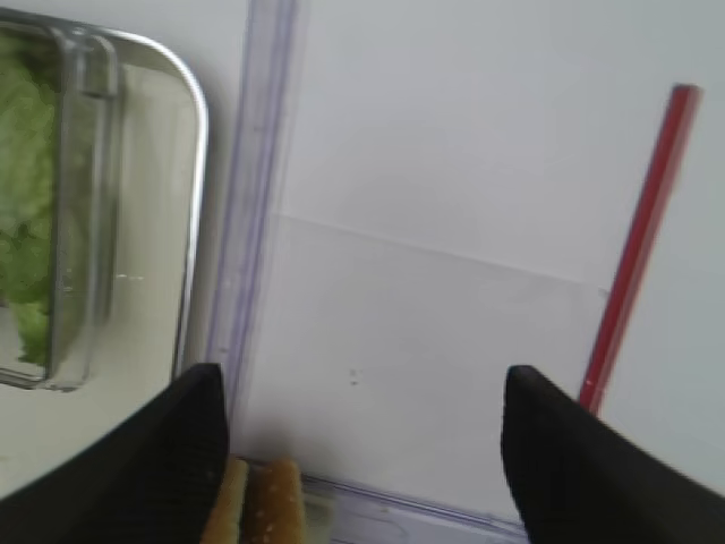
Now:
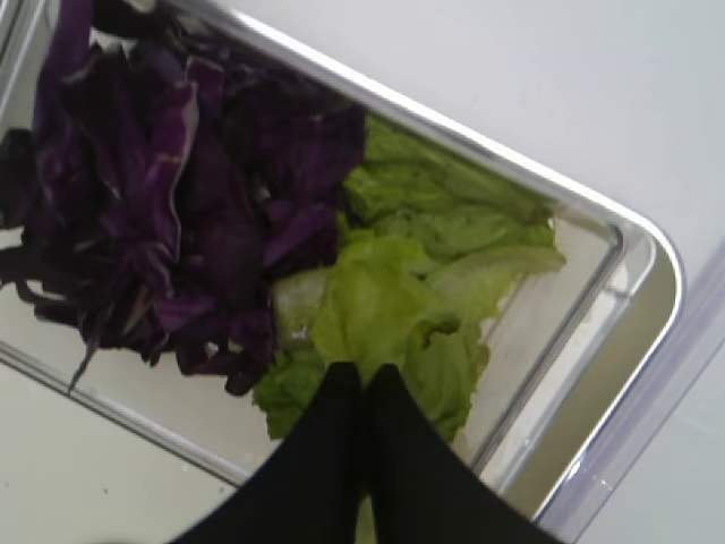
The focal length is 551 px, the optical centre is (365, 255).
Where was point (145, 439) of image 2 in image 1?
out of view
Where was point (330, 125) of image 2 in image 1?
out of view
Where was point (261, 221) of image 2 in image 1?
out of view
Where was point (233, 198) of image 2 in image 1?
out of view
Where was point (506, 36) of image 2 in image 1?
out of view
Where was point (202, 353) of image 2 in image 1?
out of view
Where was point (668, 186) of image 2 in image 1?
[211, 15]
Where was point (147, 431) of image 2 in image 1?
out of view
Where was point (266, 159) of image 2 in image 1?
out of view
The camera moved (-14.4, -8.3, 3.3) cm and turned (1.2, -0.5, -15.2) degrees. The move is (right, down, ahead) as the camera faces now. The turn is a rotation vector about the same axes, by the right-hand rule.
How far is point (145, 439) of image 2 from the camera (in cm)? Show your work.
Same point in image 1: out of view, so can't triangulate
Depth ≈ 24.2 cm
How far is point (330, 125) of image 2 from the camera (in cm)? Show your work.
Same point in image 1: out of view, so can't triangulate
Depth ≈ 18.5 cm
